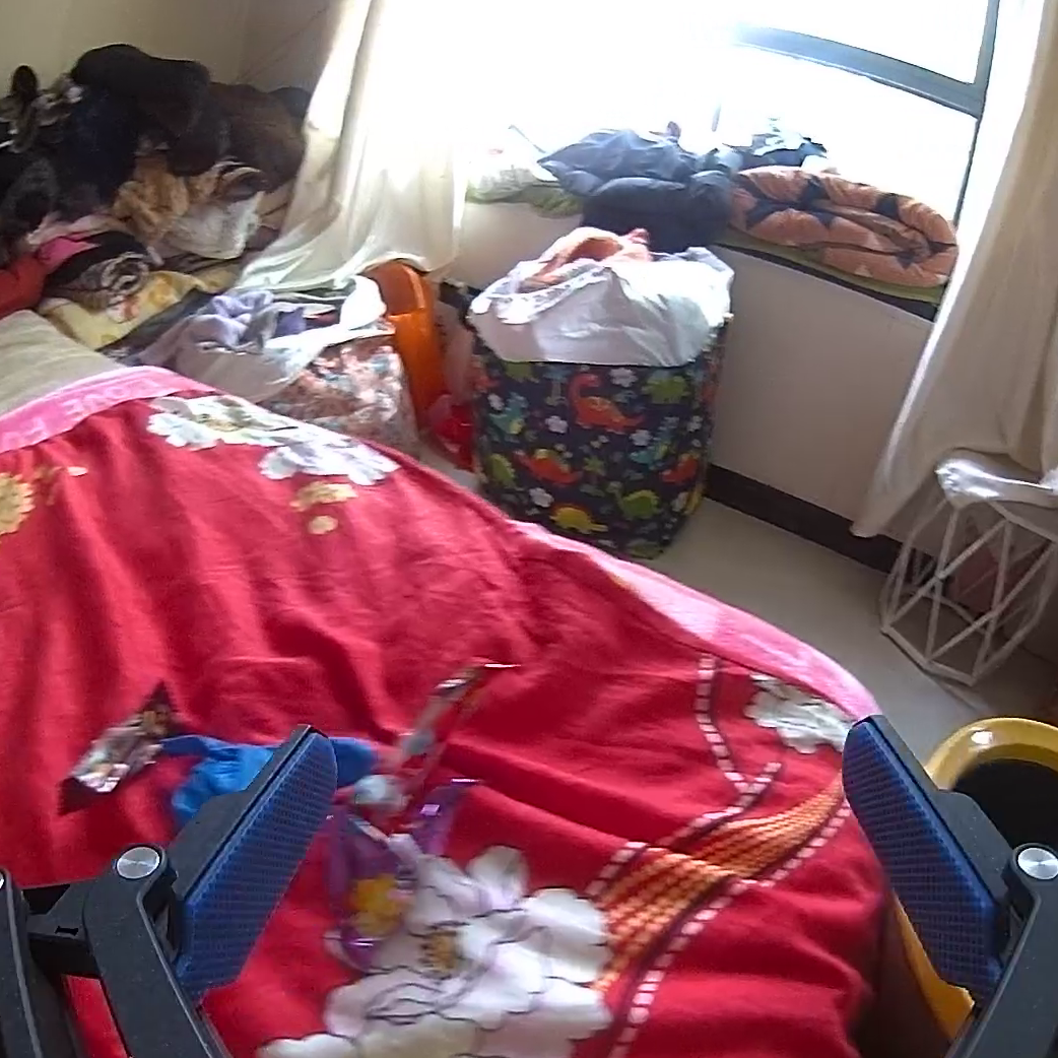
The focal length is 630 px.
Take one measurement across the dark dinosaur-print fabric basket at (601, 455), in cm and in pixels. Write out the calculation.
Physical span ~ 50.4 cm
Edge pixels: (475, 443), (709, 443)
Span in pixels = 709 - 475 = 234 px
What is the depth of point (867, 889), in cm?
25.7
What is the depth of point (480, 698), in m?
0.303
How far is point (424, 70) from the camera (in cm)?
123.5
